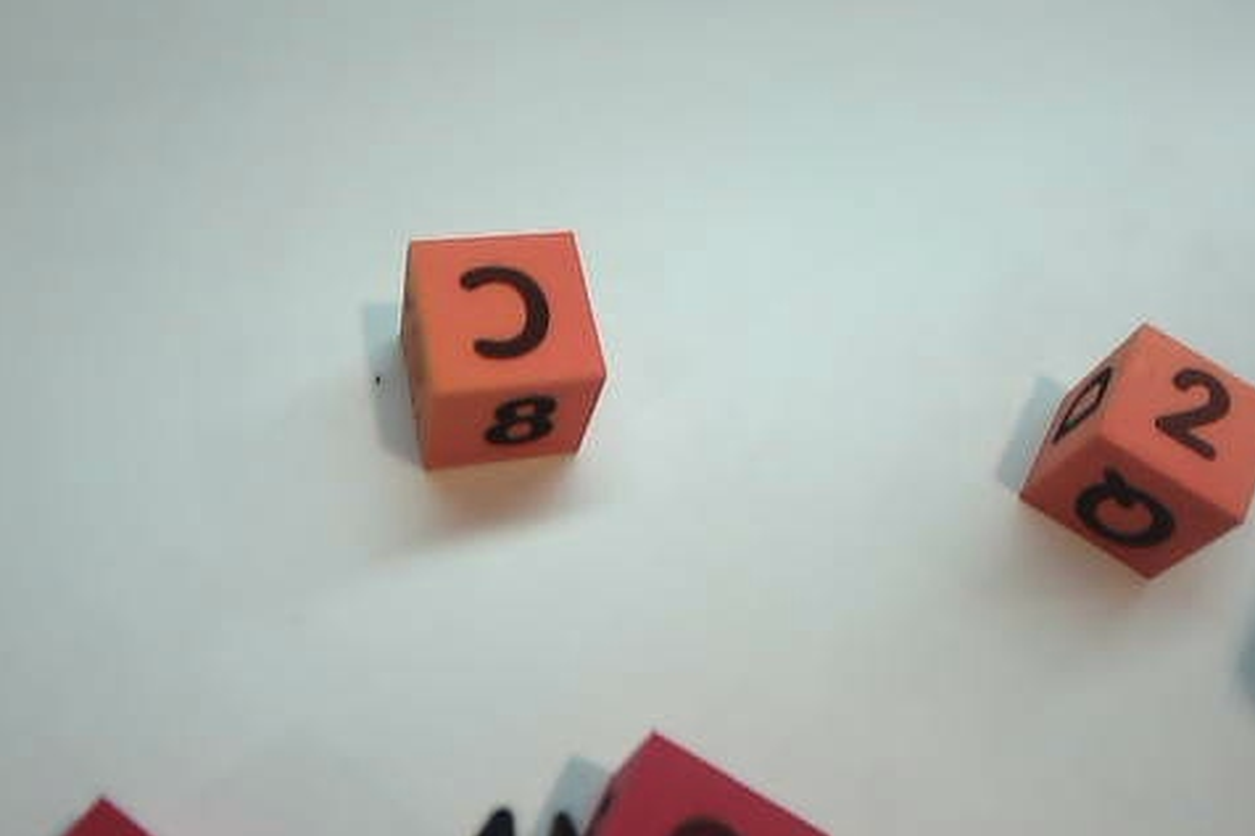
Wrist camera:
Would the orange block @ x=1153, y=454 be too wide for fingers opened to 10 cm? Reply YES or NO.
NO.

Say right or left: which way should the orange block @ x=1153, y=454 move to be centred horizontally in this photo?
Left.

